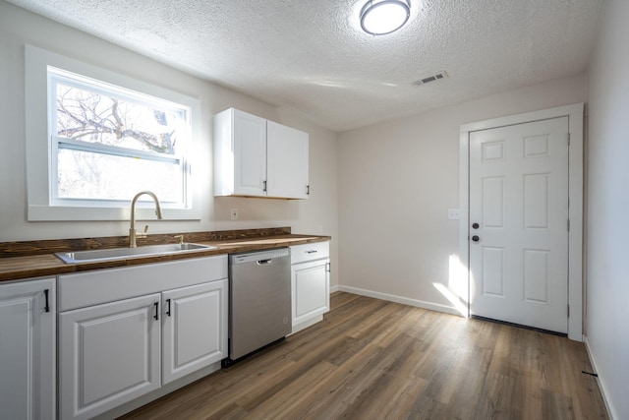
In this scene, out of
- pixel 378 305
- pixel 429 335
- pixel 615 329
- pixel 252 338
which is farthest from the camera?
pixel 378 305

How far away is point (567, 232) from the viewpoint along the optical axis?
2.47 metres

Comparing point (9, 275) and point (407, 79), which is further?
point (407, 79)

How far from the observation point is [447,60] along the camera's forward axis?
7.22ft

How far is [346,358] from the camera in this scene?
2.19 m

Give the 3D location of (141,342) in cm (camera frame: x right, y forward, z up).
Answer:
(-100, 158, -77)

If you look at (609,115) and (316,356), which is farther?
(316,356)

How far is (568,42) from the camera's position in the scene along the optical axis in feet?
6.47

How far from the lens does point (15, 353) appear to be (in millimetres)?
1206

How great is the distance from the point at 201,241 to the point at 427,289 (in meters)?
2.59

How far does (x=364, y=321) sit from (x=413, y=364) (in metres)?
0.87

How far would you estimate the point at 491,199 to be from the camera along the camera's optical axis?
2.86 meters

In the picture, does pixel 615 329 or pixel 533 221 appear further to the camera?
pixel 533 221

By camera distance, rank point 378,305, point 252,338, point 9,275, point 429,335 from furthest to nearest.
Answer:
point 378,305
point 429,335
point 252,338
point 9,275

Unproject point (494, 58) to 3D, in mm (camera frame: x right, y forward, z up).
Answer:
(1433, 2168, 1203)

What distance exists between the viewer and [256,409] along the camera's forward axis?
63.4 inches

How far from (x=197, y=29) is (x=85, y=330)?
1912 mm

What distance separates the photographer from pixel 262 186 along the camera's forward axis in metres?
2.65

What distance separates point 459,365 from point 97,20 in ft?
11.4

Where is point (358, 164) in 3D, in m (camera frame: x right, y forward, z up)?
(0.63, 3.91, 0.65)

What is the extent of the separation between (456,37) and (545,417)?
242 centimetres

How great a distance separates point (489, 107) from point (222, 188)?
9.38 ft

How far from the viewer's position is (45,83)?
171 cm
